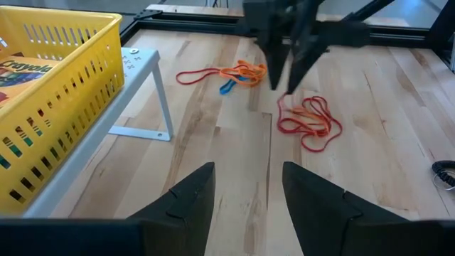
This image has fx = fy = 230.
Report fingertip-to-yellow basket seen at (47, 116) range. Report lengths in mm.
115 millimetres
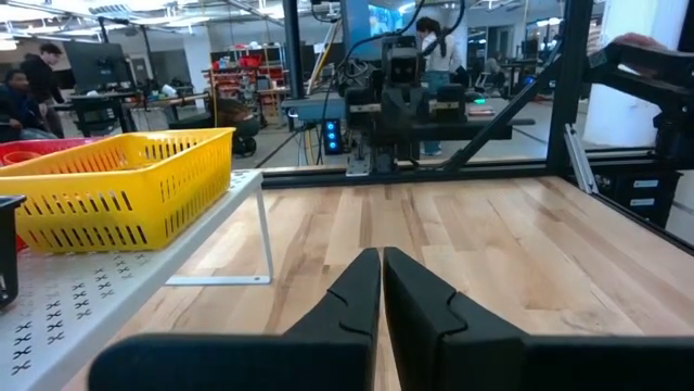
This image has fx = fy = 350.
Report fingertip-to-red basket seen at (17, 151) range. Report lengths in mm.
404 millimetres
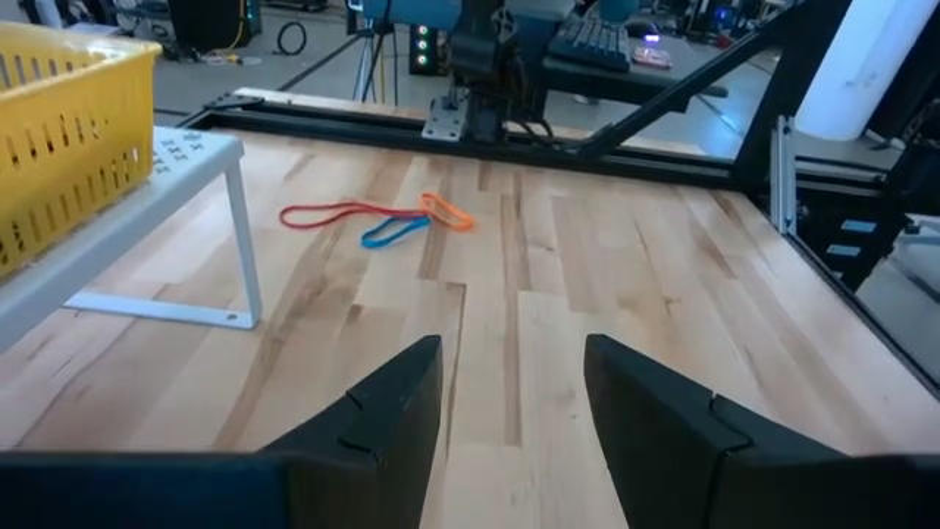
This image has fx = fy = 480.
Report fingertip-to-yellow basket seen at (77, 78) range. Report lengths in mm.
177 millimetres
